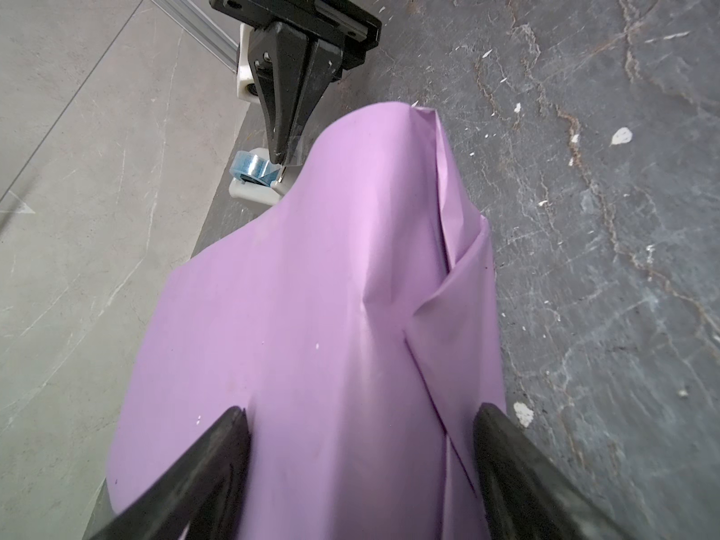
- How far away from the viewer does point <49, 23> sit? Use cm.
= 44.4
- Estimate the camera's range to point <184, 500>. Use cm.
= 6.5
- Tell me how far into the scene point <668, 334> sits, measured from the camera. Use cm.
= 9.5
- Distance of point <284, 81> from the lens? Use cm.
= 18.5
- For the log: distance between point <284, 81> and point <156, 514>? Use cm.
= 19.9
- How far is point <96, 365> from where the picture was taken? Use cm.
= 43.2
